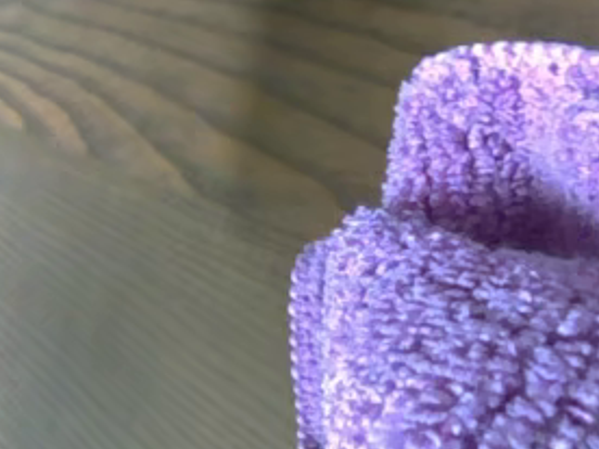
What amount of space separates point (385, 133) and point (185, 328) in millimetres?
87

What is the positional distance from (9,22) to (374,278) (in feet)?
1.071

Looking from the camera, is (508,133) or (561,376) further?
(508,133)

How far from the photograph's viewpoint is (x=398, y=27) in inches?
6.96

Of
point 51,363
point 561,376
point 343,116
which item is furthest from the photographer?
point 51,363

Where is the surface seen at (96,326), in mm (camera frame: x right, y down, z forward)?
(-67, 35, 253)

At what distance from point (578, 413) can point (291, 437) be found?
0.381 feet

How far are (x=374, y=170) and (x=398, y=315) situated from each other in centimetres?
9.4

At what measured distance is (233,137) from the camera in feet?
0.712

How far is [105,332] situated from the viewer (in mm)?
249

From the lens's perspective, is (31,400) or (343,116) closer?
(343,116)

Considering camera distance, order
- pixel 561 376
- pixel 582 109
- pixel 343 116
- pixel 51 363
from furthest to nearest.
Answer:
pixel 51 363
pixel 343 116
pixel 582 109
pixel 561 376

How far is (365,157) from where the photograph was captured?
0.176 m

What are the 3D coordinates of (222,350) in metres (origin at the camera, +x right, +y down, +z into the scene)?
(-0.020, 0.035, 0.202)

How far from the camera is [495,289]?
0.079 meters

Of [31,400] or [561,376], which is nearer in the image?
[561,376]

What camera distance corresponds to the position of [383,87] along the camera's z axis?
176 mm

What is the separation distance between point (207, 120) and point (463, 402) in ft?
0.565

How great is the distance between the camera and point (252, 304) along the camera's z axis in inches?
7.69

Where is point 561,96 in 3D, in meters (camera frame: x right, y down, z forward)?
(0.036, -0.018, 0.094)

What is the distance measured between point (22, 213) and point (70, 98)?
0.170 ft

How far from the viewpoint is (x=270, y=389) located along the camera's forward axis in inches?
7.24

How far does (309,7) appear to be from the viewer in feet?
0.668
